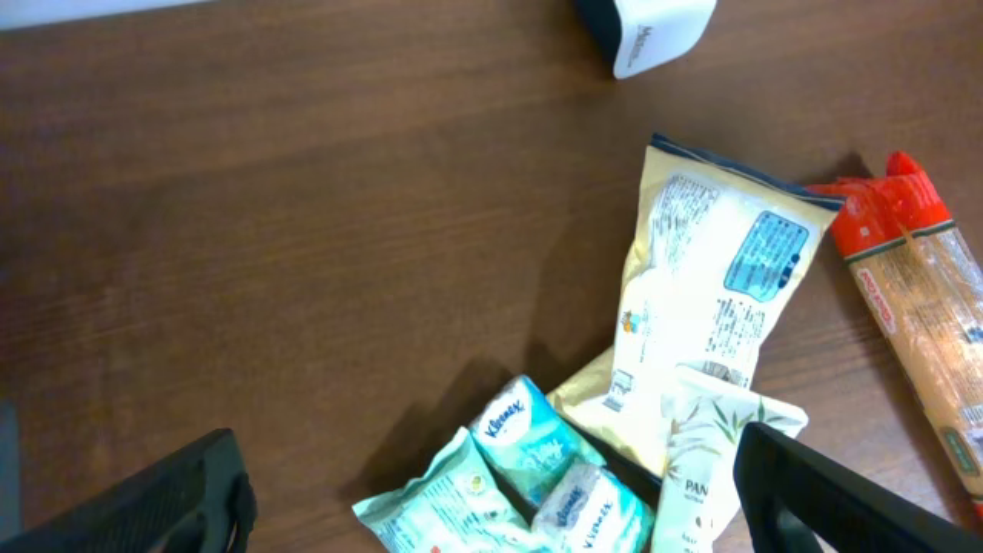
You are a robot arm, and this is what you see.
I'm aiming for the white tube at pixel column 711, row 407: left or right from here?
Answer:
Confirmed: right.
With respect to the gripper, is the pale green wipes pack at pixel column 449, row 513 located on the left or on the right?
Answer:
Going by the photo, left.
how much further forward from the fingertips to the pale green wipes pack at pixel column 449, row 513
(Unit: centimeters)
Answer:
12.8cm.
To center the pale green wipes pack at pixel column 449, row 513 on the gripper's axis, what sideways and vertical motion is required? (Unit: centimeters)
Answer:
You'd move 2.5cm left and 17.7cm down.
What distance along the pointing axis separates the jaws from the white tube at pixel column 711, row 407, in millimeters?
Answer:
167mm more.
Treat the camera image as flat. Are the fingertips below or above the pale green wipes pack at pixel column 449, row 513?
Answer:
The fingertips appear above the pale green wipes pack at pixel column 449, row 513 in the camera image.
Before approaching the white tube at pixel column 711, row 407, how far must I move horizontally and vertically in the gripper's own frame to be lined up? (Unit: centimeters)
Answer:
Move the gripper 13.3cm right and 13.2cm down.
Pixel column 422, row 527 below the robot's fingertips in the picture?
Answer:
Yes.
